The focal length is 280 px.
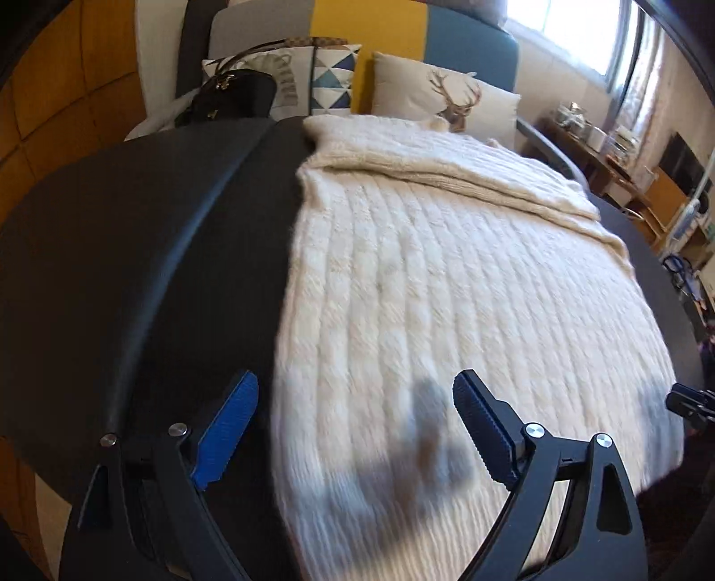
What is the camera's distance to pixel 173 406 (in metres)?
0.124

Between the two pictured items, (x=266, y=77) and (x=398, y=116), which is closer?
(x=266, y=77)

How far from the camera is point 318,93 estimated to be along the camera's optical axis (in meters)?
0.608

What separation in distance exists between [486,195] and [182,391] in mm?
321

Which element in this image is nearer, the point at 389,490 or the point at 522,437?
the point at 522,437

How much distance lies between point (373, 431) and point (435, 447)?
1.25 inches

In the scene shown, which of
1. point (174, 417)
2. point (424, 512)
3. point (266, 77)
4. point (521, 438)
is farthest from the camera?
point (266, 77)

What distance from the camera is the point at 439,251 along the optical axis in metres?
0.203

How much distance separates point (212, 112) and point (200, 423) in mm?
813

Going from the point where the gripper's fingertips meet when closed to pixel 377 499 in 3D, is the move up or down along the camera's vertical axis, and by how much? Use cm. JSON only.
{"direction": "down", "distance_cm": 5.5}

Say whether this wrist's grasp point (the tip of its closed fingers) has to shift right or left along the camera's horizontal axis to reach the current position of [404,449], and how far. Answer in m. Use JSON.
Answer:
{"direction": "right", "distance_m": 0.024}

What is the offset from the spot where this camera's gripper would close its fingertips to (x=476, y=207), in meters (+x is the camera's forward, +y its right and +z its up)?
(0.123, 0.127, 0.130)

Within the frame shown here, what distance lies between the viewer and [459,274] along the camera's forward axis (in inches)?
7.51

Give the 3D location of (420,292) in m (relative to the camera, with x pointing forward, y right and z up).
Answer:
(0.177, 0.044, 0.004)

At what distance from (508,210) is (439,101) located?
0.602 m

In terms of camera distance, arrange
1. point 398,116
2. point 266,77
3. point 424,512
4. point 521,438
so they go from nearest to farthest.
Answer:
point 521,438, point 424,512, point 266,77, point 398,116

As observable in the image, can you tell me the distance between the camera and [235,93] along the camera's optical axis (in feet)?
1.733

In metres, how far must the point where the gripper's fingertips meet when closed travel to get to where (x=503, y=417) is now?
0.074

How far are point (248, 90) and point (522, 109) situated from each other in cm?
125.0

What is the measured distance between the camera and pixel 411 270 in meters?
0.188

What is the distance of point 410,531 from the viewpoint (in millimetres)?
89

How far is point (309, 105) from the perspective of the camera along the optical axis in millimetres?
629

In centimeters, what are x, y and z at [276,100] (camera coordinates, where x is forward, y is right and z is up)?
(61.5, -22.1, 56.6)

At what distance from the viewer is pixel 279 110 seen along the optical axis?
2.087 feet

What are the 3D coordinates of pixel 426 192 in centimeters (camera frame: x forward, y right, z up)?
(25.3, 7.2, 10.5)

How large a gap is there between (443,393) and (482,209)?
207 mm

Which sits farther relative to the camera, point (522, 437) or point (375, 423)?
point (375, 423)
